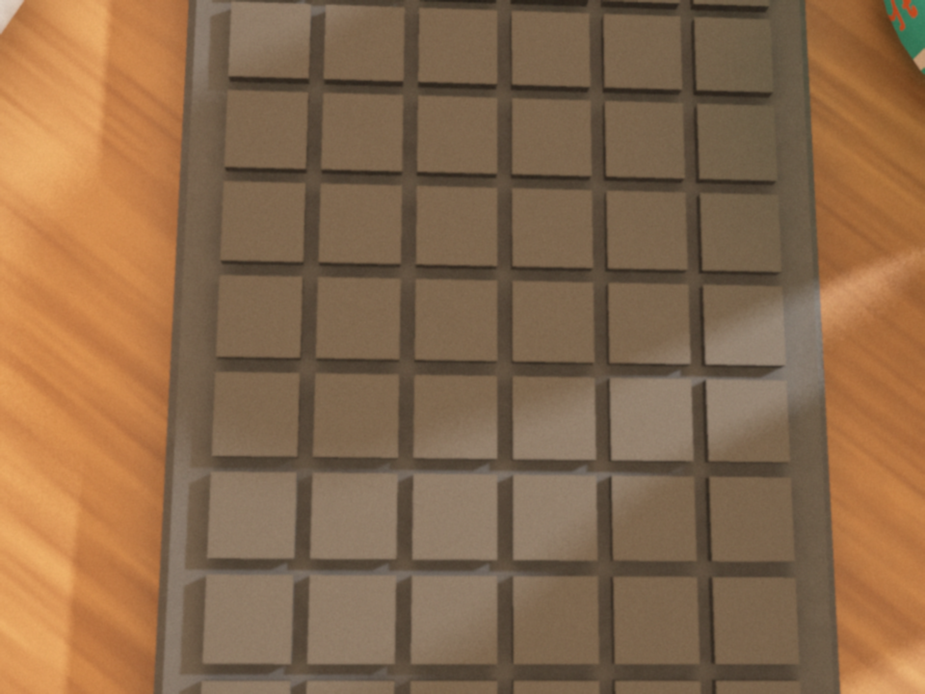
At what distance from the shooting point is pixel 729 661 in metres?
0.227

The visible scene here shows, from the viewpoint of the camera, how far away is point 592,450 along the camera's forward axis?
0.763 feet

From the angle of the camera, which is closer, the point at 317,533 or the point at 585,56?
the point at 317,533

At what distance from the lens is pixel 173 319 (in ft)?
0.777

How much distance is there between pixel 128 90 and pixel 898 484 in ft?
0.599

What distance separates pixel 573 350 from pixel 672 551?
4.3cm

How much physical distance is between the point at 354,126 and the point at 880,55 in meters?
0.120

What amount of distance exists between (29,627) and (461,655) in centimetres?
8.5

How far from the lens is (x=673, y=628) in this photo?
0.746ft

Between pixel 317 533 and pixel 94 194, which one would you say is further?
pixel 94 194

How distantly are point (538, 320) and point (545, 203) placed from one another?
0.024 m

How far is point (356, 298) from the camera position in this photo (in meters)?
0.235

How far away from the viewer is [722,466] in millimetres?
237

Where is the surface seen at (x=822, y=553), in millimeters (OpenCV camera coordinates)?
(70, 40, 235)

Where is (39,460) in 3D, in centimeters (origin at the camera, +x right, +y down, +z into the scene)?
(-8.5, 2.3, 24.2)

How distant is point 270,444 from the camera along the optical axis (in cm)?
22.9

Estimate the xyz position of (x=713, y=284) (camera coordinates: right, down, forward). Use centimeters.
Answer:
(5.1, -1.3, 24.3)

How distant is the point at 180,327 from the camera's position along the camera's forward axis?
0.235 meters

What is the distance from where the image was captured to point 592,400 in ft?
0.769

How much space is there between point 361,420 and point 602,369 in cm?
4.9
